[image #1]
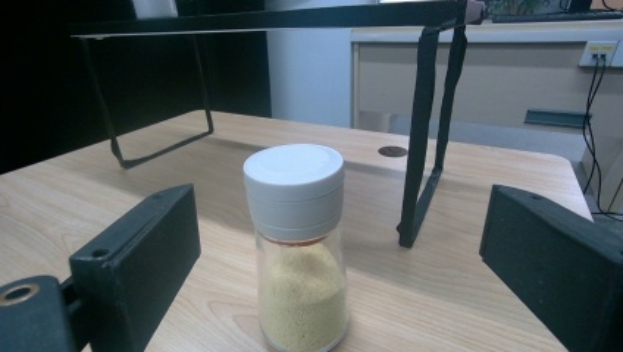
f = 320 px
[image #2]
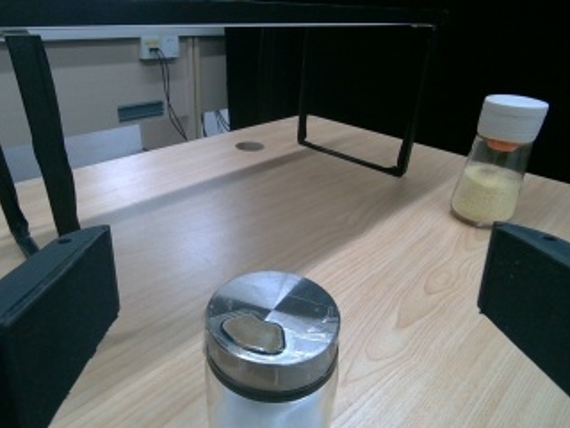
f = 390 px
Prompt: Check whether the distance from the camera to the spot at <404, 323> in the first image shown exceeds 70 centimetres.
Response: no

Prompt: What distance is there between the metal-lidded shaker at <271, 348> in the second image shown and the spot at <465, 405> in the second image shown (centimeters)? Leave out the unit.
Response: 18.5

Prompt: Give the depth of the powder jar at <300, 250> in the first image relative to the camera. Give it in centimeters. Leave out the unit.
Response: 21.5

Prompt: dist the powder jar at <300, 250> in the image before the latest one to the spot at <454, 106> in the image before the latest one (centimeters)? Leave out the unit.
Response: 165.8

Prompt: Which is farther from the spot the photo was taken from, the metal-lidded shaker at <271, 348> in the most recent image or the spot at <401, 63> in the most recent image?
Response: spot at <401, 63> in the most recent image

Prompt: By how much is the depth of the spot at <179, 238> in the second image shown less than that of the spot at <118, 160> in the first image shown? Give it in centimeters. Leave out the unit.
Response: 24.0

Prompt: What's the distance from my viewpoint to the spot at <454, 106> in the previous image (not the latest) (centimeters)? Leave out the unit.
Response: 163.9

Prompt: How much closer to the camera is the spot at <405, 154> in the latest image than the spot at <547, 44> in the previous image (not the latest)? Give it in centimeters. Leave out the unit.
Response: 74.8

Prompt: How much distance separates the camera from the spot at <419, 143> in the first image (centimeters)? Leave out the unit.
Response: 30.2

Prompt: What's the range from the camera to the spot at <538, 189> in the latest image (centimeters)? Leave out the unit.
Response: 60.9

